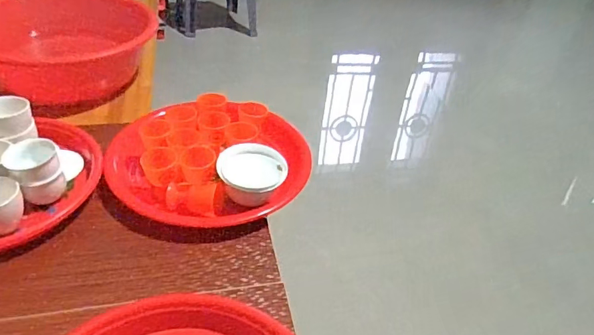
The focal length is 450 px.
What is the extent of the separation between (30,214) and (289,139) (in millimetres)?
328

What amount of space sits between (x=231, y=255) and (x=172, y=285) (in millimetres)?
69

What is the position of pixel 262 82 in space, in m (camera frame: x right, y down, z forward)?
(-0.214, -0.529, 2.812)

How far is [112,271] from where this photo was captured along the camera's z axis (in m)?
0.49

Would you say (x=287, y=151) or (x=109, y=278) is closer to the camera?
(x=109, y=278)

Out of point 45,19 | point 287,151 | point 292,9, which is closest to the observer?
point 287,151

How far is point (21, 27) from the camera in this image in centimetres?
81.7

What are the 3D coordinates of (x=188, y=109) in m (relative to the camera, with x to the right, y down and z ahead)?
(-0.148, -0.079, 0.617)

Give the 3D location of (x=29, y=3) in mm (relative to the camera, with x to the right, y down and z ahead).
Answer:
(-483, -296, 819)

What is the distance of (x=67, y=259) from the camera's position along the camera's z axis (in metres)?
0.50

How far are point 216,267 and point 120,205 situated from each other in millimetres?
145

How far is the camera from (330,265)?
47.95 inches

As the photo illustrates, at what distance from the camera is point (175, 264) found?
1.622 ft

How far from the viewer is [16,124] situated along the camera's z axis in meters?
0.56

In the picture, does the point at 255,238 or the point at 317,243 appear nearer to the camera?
the point at 255,238

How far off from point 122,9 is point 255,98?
6.441ft

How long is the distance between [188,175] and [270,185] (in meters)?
0.10

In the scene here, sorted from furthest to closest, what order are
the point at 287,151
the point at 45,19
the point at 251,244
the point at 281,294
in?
the point at 45,19 > the point at 287,151 > the point at 251,244 > the point at 281,294

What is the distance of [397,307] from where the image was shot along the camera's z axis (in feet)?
3.53

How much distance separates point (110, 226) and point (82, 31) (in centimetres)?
47.8

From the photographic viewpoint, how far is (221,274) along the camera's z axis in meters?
0.48

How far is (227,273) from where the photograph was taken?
0.49 m
